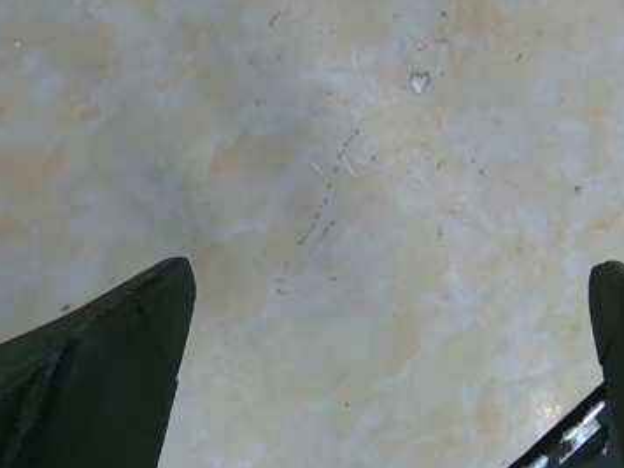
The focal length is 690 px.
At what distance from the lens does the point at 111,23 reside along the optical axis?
0.229m

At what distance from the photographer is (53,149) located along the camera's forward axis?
22.9cm

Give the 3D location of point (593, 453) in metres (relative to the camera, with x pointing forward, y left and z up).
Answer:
(0.308, -0.130, -0.101)

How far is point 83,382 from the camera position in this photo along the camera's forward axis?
104 mm

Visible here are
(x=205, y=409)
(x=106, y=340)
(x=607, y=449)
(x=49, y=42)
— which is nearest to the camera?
(x=106, y=340)

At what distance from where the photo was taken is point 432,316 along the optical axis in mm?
277

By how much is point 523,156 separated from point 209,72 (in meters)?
0.133

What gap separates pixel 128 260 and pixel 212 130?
53 millimetres

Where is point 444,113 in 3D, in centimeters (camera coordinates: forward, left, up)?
(26.8, -5.3, 4.8)

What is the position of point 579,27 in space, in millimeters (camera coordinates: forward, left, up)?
(283, -116, 90)

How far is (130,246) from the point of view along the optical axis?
0.787ft

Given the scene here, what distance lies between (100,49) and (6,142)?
42 millimetres

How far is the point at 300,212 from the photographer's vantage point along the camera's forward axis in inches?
10.07

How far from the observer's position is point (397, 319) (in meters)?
0.273

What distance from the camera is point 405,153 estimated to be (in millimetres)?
265

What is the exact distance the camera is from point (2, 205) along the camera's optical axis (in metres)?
0.227

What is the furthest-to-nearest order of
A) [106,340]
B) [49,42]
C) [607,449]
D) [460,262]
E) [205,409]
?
[607,449], [460,262], [205,409], [49,42], [106,340]

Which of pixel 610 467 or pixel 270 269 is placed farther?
pixel 610 467

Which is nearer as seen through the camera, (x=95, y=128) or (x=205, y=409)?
(x=95, y=128)

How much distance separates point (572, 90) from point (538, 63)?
0.067 feet

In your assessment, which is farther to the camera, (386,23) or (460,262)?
(460,262)

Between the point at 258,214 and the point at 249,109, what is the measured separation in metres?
0.038

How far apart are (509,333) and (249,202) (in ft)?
0.413
